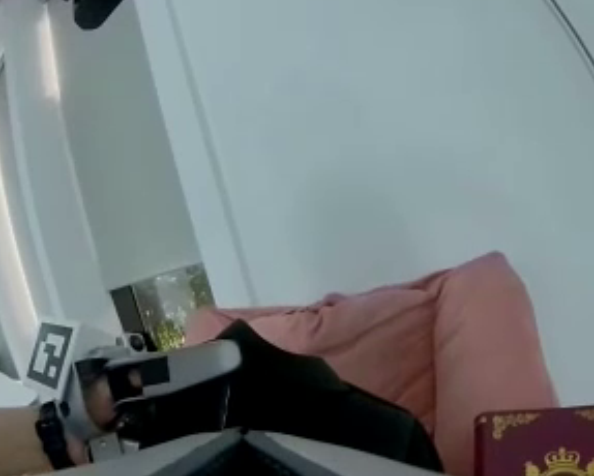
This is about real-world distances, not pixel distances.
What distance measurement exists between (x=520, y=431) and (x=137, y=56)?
132.1 centimetres

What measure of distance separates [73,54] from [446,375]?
1697 mm

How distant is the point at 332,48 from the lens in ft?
1.803

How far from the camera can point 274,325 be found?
22.80 inches

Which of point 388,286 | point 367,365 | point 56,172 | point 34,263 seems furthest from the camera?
point 34,263

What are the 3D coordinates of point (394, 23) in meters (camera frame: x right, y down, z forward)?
(0.176, -0.374, 0.503)

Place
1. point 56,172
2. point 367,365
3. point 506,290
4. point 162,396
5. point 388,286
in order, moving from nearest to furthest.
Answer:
point 162,396 → point 506,290 → point 367,365 → point 388,286 → point 56,172

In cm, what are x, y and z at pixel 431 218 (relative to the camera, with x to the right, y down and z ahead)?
(22.6, -3.6, 52.1)

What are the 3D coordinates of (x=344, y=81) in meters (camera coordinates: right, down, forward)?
(0.090, -0.281, 0.551)

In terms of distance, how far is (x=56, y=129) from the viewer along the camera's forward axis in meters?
1.134

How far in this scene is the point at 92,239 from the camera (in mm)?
1161

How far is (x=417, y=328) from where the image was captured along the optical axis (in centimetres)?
48.4

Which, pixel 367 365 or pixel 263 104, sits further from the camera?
pixel 263 104

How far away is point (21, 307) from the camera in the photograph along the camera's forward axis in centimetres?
146.2

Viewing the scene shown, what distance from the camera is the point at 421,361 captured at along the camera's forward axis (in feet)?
1.541

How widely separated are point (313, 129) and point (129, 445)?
1.841 feet

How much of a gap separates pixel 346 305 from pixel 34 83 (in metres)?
1.590

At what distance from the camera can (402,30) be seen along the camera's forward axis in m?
0.499

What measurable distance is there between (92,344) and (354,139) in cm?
51.0

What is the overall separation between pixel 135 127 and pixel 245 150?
0.594 meters

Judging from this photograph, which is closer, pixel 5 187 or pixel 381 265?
pixel 381 265

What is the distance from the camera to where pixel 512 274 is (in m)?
0.431

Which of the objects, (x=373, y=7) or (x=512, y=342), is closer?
(x=512, y=342)
